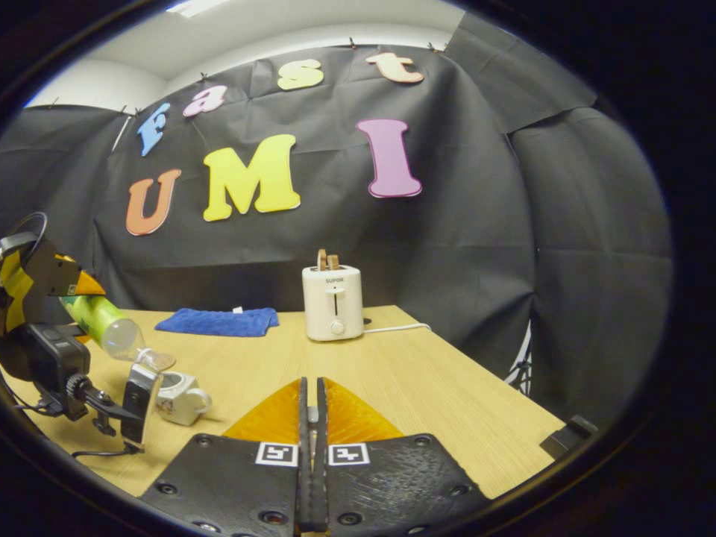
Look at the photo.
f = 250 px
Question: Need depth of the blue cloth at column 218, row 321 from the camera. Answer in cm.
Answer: around 59.6 cm

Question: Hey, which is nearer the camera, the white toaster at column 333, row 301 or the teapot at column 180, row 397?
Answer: the teapot

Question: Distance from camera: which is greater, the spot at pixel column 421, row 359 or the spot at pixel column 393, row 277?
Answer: the spot at pixel column 393, row 277

